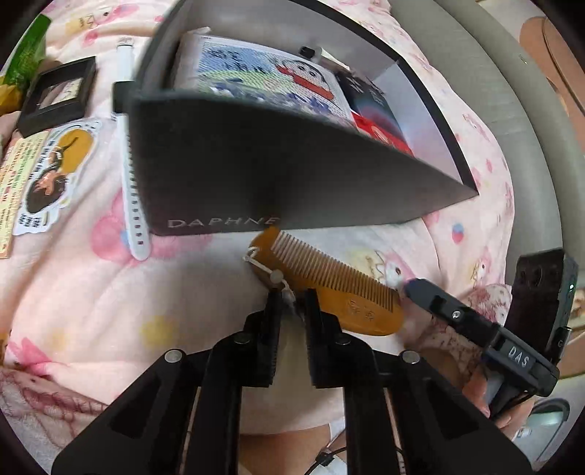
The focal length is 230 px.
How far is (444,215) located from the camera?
0.306m

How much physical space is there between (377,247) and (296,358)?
0.439ft

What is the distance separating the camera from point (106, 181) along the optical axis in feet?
0.365

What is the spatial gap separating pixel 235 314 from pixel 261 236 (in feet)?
0.190

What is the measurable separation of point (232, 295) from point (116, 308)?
0.266ft

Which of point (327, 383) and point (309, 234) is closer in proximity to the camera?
point (327, 383)

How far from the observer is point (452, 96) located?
41.3 cm

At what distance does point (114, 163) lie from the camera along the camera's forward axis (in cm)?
11.7

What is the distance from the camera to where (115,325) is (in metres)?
0.103

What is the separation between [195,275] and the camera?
0.137 m

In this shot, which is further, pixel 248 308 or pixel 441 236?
pixel 441 236

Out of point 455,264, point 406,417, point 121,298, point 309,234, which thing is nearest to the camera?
point 406,417

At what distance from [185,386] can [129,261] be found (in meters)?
0.095

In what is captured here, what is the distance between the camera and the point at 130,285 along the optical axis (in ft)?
0.375

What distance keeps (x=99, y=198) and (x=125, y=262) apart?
0.047 metres

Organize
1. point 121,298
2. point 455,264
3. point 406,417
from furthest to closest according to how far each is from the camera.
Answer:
point 455,264, point 121,298, point 406,417

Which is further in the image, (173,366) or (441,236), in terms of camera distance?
(441,236)

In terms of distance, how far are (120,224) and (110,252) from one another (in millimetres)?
19

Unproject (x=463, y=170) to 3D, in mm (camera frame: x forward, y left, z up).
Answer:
(225, -230, 93)

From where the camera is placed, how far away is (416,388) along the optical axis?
2.10 inches

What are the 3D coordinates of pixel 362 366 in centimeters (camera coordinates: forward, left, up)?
(6.5, -2.4, -4.3)

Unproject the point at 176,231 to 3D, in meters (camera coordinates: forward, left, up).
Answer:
(0.129, 0.072, 0.005)

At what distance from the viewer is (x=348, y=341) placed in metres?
0.080
